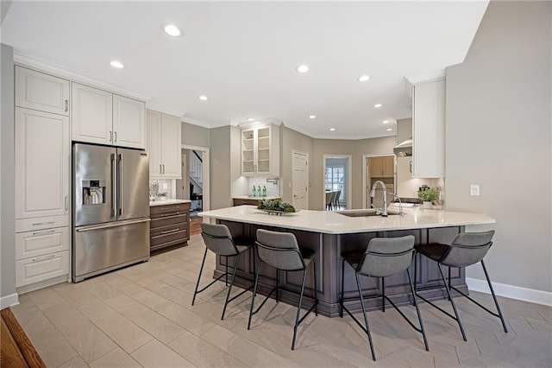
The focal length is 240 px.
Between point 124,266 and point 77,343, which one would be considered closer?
point 77,343

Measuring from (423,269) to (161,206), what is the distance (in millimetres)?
3956

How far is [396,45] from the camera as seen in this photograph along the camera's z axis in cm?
244

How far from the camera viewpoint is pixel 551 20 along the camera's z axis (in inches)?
95.8

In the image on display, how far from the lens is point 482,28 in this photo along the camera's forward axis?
2.69 m

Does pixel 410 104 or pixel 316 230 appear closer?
pixel 316 230

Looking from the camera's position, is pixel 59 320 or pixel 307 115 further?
pixel 307 115

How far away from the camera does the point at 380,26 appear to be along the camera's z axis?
2.13 metres

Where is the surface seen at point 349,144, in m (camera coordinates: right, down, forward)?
(2.31, -1.23, 7.55)

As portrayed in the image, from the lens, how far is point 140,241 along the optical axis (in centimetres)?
367

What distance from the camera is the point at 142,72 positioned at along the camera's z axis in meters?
3.04

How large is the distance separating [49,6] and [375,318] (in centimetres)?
384

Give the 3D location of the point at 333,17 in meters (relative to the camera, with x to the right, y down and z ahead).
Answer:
(0.48, -1.40, 2.03)

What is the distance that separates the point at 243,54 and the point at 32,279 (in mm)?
3456

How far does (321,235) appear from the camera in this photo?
228 cm

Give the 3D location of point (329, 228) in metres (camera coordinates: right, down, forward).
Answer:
(0.45, 0.37, 2.00)

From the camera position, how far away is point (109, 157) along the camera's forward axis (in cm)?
327

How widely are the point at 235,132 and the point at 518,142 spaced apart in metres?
4.88

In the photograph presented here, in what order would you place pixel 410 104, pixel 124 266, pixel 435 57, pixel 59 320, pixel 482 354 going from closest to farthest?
pixel 482 354 < pixel 59 320 < pixel 435 57 < pixel 124 266 < pixel 410 104

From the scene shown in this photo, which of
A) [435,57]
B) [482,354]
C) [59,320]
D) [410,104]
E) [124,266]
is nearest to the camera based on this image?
[482,354]

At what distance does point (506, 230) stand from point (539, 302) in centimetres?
74

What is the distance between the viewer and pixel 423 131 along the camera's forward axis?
3.09m

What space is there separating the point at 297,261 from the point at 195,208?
7.85m
